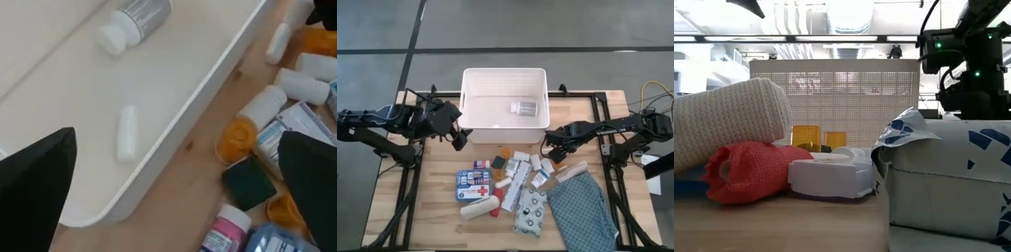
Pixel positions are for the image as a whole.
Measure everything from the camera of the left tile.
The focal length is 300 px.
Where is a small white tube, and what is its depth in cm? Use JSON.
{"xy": [127, 132], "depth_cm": 42.3}
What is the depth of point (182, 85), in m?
0.472
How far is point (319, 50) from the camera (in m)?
0.479
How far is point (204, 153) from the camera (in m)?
0.425
